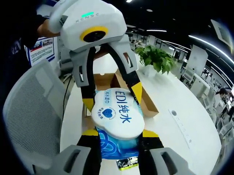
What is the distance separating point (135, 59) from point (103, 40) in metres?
0.059

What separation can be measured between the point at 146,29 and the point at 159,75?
20.259 feet

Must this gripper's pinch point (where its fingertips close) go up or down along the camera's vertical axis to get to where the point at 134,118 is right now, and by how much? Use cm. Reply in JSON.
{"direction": "up", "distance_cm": 2.3}

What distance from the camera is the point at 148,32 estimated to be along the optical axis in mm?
4479

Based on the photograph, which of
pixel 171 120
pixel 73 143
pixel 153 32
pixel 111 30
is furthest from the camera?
pixel 153 32

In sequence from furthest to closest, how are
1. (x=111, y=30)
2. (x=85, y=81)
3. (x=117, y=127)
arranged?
(x=85, y=81) > (x=117, y=127) > (x=111, y=30)

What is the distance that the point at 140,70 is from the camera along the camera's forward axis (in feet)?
2.565

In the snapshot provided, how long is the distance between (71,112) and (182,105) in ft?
2.355

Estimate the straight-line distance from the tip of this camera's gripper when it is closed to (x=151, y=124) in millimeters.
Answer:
245

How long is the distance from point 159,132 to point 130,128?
0.294 m

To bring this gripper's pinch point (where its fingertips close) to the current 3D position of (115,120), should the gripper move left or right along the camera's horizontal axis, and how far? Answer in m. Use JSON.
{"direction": "left", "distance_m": 0.018}

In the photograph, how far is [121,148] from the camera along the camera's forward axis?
0.078 meters

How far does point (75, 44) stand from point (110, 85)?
1.448 feet

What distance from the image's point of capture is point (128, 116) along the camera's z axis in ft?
0.325

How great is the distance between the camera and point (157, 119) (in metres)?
0.340

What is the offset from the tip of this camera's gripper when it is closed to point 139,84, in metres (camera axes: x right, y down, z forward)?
(0.020, -0.071, 0.004)

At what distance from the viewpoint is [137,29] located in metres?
4.598

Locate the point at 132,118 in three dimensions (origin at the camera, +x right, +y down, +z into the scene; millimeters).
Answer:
(15, 32, 98)

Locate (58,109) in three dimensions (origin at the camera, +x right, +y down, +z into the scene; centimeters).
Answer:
(-31.4, 8.0, 29.4)

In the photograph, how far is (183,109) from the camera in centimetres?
41.2

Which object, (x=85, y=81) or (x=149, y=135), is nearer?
(x=149, y=135)

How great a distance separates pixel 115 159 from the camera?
0.252 ft

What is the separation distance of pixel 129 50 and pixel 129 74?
4.0 cm

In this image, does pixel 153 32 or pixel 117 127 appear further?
pixel 153 32

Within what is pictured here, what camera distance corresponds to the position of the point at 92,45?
84 millimetres

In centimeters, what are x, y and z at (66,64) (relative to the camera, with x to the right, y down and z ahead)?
(-148.9, -80.1, 161.1)

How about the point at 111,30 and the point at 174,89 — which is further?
the point at 174,89
